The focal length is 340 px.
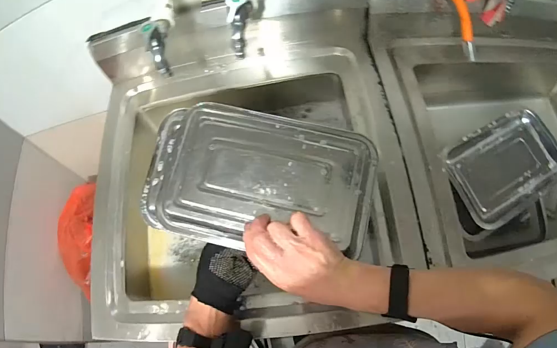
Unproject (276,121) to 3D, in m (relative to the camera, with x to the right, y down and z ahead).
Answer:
(-0.003, -0.075, 0.493)

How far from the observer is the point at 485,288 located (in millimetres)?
299

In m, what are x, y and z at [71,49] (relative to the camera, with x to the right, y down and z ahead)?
(-0.496, -0.302, 0.671)

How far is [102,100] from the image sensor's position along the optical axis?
2.435 ft

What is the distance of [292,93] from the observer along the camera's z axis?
715mm

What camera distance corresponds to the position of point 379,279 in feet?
1.215

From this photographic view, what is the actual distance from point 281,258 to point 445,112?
2.074 ft

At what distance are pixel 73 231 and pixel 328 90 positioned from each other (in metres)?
0.801

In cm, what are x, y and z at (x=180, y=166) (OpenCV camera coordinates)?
(-13.7, -1.1, 46.9)

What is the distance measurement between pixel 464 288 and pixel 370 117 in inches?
14.71

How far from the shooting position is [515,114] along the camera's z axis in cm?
66.0

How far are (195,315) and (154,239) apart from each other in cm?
30.1

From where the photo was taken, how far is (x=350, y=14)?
0.661 meters

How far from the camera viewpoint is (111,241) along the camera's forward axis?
1.916 ft

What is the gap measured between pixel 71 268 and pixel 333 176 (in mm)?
934

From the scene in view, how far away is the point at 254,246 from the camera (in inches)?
15.85

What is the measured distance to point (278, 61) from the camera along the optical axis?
70.8 cm
